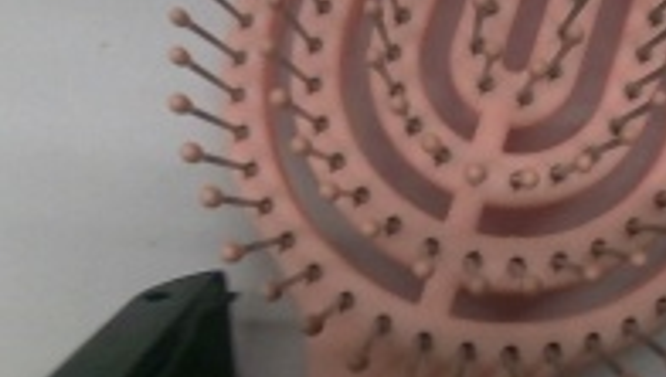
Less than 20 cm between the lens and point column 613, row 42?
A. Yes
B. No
A
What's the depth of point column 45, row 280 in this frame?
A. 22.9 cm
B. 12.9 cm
B
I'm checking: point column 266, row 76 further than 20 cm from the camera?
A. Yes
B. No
B
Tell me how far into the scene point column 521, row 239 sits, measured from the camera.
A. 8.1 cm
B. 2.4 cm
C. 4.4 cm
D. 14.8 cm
A
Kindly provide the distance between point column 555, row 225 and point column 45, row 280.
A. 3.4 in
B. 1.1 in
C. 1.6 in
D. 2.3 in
A
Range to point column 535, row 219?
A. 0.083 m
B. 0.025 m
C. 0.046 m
A
